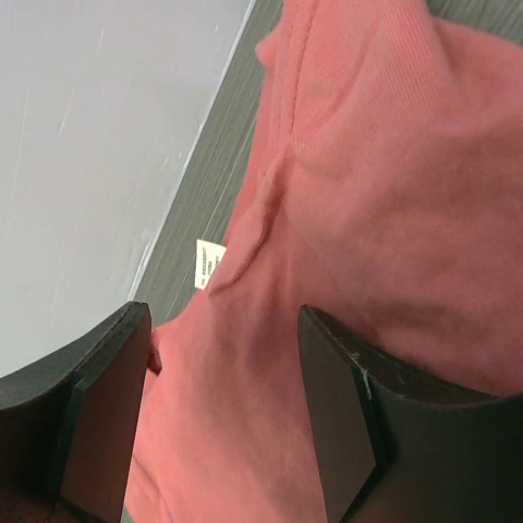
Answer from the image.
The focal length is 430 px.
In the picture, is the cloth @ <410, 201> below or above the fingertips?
The cloth @ <410, 201> appears above the fingertips in the picture.
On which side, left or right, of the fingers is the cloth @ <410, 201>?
The cloth @ <410, 201> lies to the gripper's right.
